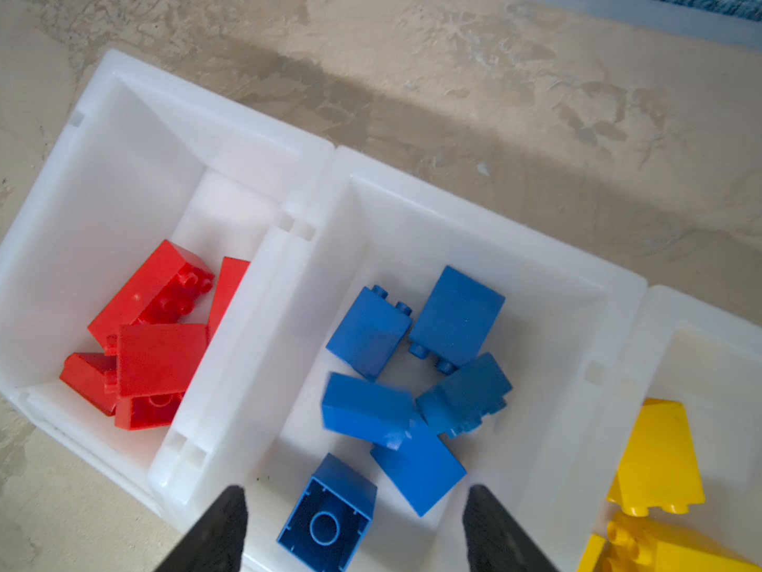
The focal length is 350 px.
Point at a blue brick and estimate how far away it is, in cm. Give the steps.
Position in the image: (373, 328)
Edge pixels: (349, 364), (388, 303)
Size in pixels = sqrt((388 - 349)**2 + (364 - 303)**2) = 72 px
Real size ~ 3.8 cm
Distance from the camera = focal length * real size / size in pixels = 350 * 3.8 / 72 = 18.5 cm
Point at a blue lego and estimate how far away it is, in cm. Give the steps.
Position in the image: (325, 530)
Edge pixels: (298, 501), (363, 537)
Size in pixels = sqrt((363 - 298)**2 + (537 - 501)**2) = 74 px
Real size ~ 3.4 cm
Distance from the camera = focal length * real size / size in pixels = 350 * 3.4 / 74 = 16.1 cm
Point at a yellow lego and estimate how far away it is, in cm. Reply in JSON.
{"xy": [659, 480], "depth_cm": 15.1}
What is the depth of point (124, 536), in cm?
21.7
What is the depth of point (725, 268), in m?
0.190
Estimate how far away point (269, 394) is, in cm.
16.3
